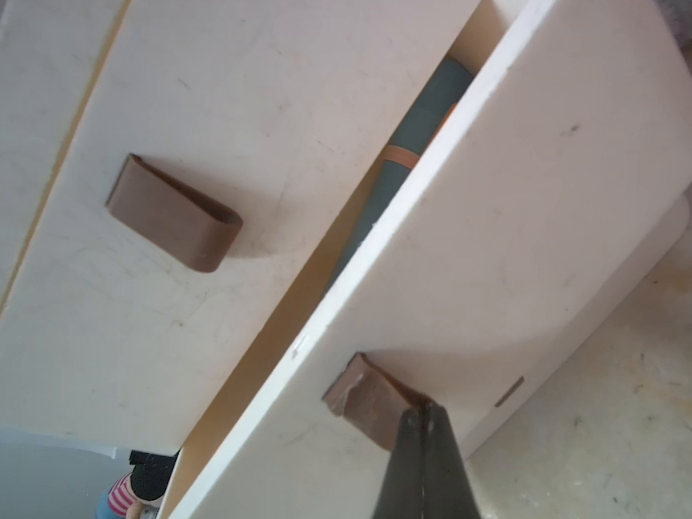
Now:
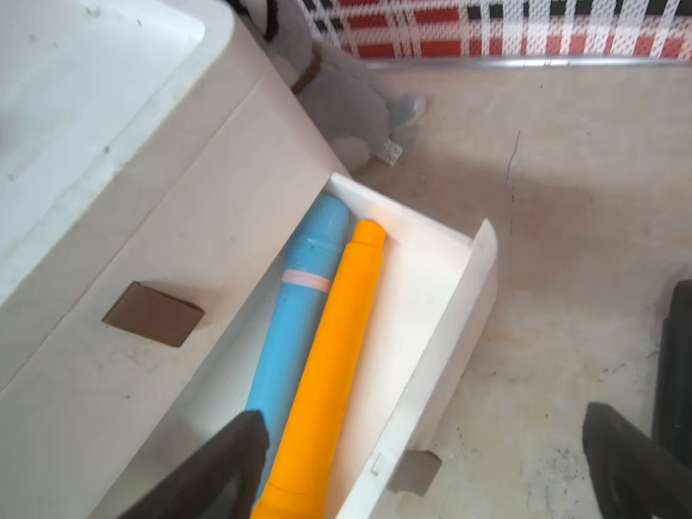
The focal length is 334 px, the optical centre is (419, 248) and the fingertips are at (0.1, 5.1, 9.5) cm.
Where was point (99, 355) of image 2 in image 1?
[122, 257]
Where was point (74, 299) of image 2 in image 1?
[53, 162]
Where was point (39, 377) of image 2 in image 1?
[54, 264]
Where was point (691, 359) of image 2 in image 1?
out of view
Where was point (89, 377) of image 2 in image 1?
[117, 284]
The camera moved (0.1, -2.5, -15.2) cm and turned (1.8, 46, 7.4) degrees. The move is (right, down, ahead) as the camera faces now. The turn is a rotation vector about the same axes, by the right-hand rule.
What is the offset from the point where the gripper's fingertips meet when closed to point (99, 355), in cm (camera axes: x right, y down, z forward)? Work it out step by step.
Match in image 1: (122, 257)
Lens distortion: small
Corrected for the turn = (122, 257) rotated by (-1.8, -46, -7.4) degrees = (-7496, 1420)
Parallax in x = -7496 - 99 = -7595 px
Pixels from centre = -7496 - 419 = -7915 px
Depth = (focal length * move right - pixels from centre * move ahead) / parallax = (334 * 0.1 - (-7915) * (-15.2)) / (-7595) = (33.4 - 120308) / (-7595) = -120274.6 / (-7595) = 15.8 cm
Right of the camera ~ -15.3 cm
Down from the camera ~ 4.8 cm
From the fingertips = (right, down, depth) - fingertips = (-15.3, 4.8, 15.8) - (0.1, 5.1, 9.5) = (-15.4, -0.3, 6.3) cm
Between the fingers? no
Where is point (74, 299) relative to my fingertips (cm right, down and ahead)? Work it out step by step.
Match in image 1: (53, 162)
Lens distortion: small
Corrected for the turn = (53, 162) rotated by (-1.8, -46, -7.4) degrees = (5499, 468)
Parallax in x = 5499 - 74 = 5425 px
Pixels from centre = 5499 - 419 = 5080 px
Depth = (focal length * move right - pixels from centre * move ahead) / parallax = (334 * 0.1 - 5080 * (-15.2)) / 5425 = (33.4 - (-77216)) / 5425 = 77249.4 / 5425 = 14.2 cm
Right of the camera ~ -14.8 cm
Down from the camera ~ 2.0 cm
From the fingertips = (right, down, depth) - fingertips = (-14.8, 2.0, 14.2) - (0.1, 5.1, 9.5) = (-14.9, -3.1, 4.7) cm
Between the fingers? no
